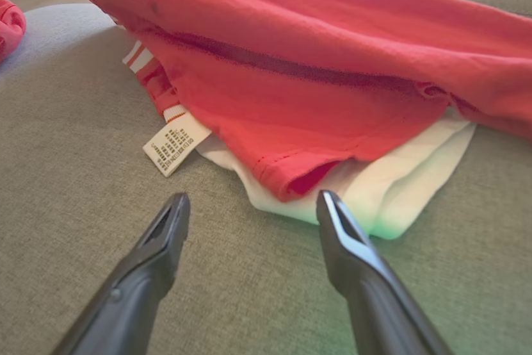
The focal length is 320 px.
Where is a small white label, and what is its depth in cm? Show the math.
Location: (182, 134)
Edges: (154, 163), (197, 120)
Size in the image = √((197 − 154)² + (163 − 120)²) = 61 px
Real size ≈ 3.3 cm
Distance from the camera = focal length × real size ÷ size in the image = 320 × 3.3 ÷ 61 = 17.3 cm
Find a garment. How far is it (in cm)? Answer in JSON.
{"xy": [319, 56], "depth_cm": 16.5}
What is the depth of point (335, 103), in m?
0.17
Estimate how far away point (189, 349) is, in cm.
11.4
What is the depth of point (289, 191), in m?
0.13
